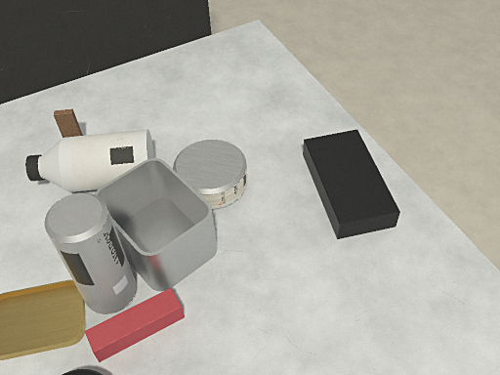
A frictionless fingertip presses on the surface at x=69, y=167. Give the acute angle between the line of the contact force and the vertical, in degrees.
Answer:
50
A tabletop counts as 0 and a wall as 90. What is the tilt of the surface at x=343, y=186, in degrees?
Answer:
0
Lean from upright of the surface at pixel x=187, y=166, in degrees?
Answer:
90
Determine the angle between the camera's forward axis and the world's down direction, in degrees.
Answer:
40
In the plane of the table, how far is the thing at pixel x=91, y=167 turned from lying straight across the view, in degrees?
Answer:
6
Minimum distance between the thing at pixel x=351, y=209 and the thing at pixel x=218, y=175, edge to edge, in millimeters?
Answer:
75
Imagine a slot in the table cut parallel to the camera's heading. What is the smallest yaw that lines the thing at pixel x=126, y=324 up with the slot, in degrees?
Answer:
62
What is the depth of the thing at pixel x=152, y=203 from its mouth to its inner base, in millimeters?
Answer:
64
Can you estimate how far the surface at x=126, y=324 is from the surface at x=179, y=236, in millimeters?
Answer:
95
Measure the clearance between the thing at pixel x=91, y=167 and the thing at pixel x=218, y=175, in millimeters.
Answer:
25
